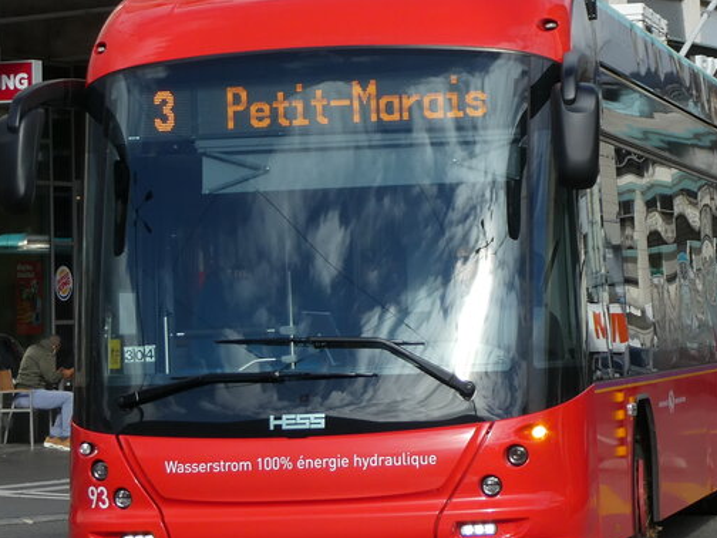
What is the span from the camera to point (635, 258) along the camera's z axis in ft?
41.7

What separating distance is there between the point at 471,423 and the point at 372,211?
1055mm

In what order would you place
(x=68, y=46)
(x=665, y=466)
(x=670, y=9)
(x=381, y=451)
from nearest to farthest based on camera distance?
1. (x=381, y=451)
2. (x=665, y=466)
3. (x=68, y=46)
4. (x=670, y=9)

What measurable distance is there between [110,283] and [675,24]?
34.9 meters

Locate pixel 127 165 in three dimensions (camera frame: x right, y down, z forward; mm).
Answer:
(-1063, -475, 11245)

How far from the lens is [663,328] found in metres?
13.4

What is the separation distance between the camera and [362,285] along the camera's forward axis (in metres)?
10.8

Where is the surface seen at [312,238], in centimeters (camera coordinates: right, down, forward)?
(-21, -14, 1090)

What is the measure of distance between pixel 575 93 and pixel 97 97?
227 centimetres

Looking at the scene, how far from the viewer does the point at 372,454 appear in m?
10.7

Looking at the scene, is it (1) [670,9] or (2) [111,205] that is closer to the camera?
(2) [111,205]

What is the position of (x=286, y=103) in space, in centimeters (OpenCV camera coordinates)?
(-33, -75, 1111)

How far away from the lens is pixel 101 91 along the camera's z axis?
37.4 feet

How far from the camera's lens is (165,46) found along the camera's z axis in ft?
37.3

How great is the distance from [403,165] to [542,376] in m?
1.13

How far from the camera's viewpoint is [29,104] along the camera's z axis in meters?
11.1

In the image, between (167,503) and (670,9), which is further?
(670,9)

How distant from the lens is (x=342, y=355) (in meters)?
10.8

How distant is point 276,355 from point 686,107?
15.7 feet

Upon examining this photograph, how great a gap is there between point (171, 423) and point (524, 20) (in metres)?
2.44

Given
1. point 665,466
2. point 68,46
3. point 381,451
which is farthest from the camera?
point 68,46

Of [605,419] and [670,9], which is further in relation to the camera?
[670,9]

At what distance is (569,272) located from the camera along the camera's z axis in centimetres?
1110
